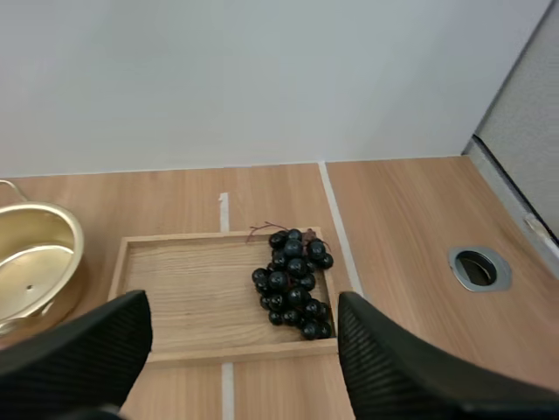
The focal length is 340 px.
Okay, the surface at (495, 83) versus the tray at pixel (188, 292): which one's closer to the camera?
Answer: Between the tray at pixel (188, 292) and the surface at (495, 83), the nearer to the camera turns out to be the tray at pixel (188, 292).
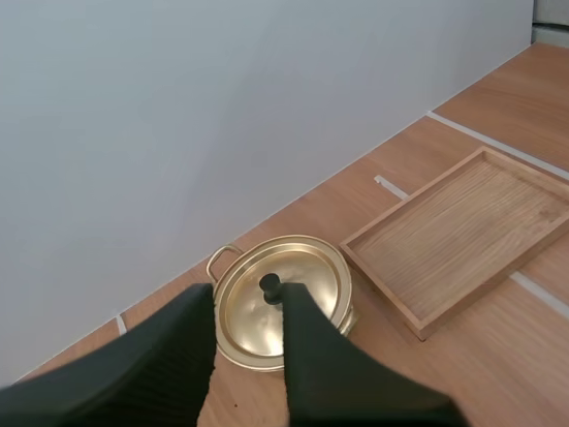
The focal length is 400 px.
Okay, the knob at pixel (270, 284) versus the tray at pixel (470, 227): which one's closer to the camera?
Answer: Between the tray at pixel (470, 227) and the knob at pixel (270, 284), the nearer to the camera turns out to be the knob.
